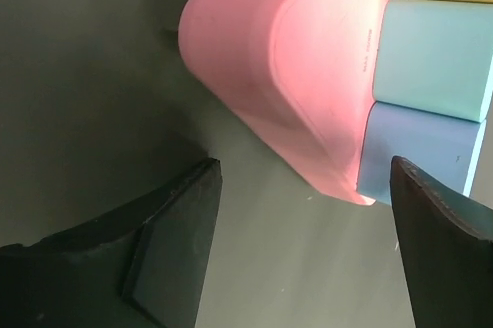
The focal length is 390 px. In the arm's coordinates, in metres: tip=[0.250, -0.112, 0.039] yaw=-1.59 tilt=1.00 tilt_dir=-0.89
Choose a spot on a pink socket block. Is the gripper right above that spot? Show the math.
Pink socket block: pixel (279, 35)
Going straight down, the gripper lands at: (295, 164)
Gap right in the image: about -0.035 m
Gap up in the image: about 0.052 m
Image right, in the arm's axes = (cos(yaw), sin(yaw)) = (cos(-1.59), sin(-1.59)) = (-0.019, -1.000)
Image up, in the arm's axes = (-sin(yaw), cos(yaw)) = (1.000, -0.019)
Move = gap right * image right + gap up * image up = -0.035 * (-0.019, -1.000) + 0.052 * (1.000, -0.019) = (0.053, 0.034) m
Target = tip + move = (0.250, -0.112) + (0.053, 0.034) = (0.303, -0.078) m
Length of the move = sqrt(0.053^2 + 0.034^2) = 0.063 m
Lined up (within 0.02 m)? 0.063 >= 0.02, so no
